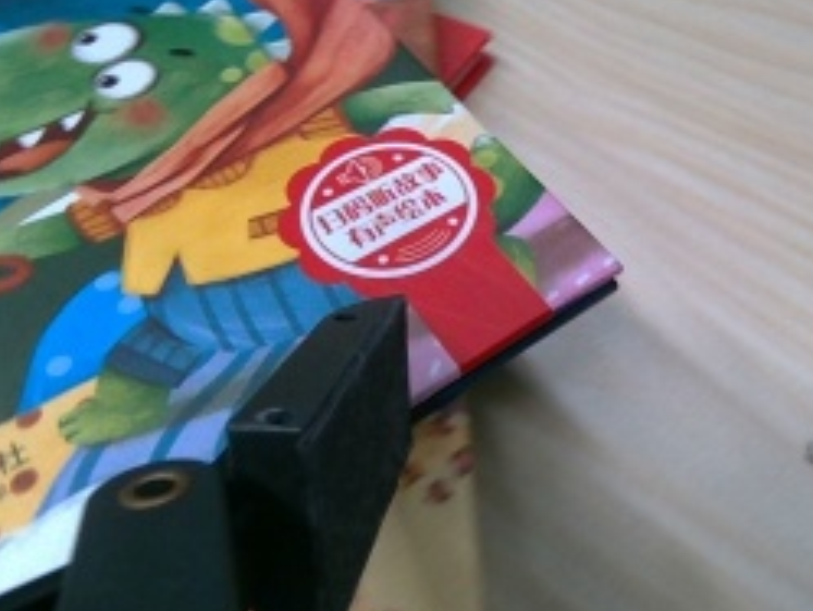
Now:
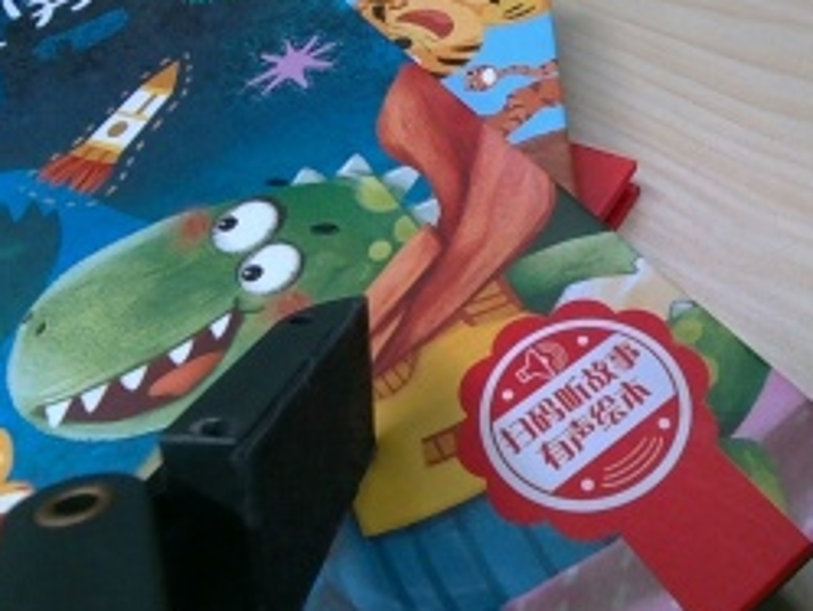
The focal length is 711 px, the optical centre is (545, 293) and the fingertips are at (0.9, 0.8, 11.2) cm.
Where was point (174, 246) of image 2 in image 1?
[30, 52]
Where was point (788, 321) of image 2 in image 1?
[606, 166]
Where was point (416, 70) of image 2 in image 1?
out of view
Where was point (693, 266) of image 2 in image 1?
[534, 121]
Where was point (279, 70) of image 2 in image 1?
out of view
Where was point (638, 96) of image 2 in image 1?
out of view
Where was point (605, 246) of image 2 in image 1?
[430, 91]
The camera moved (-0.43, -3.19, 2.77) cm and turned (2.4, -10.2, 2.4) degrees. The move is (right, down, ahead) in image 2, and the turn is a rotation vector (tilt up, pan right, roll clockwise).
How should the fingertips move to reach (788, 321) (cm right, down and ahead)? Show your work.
In image 1: (606, 166)
Lens distortion: small
Without the rotation = (606, 166) rotated by (-2.4, 10.2, -2.4) degrees = (731, 188)
Disparity in y = 188 - 321 = -133 px
Pixels from centre = 188 - 293 = -105 px
Depth = (focal length * move down - pixels from centre * move ahead) / disparity = (711 * (-3.19) - (-105) * 2.77) / (-133) = (-2268.09 - (-290.85)) / (-133) = -1977.24 / (-133) = 14.9 cm
Right of the camera = (x - centre x) * depth / focal length = (788 - 545) * 14.9 / 711 = 5.1 cm
Down from the camera = (y - centre y) * depth / focal length = (321 - 293) * 14.9 / 711 = 0.6 cm
From the fingertips = (right, down, depth) - fingertips = (5.1, 0.6, 14.9) - (0.9, 0.8, 11.2) = (4.2, -0.2, 3.7) cm
Is that point where the fingertips would close? no
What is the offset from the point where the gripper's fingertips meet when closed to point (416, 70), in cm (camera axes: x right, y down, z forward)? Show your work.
In image 1: out of view, so can't triangulate
Depth ≈ 15.3 cm
Right of the camera = (x - centre x) * depth / focal length = (416 - 545) * 15.3 / 711 = -2.8 cm
Down from the camera = (y - centre y) * depth / focal length = (70 - 293) * 15.3 / 711 = -4.8 cm
From the fingertips = (right, down, depth) - fingertips = (-2.8, -4.8, 15.3) - (0.9, 0.8, 11.2) = (-3.7, -5.6, 4.1) cm
Is that point where the fingertips would close? no
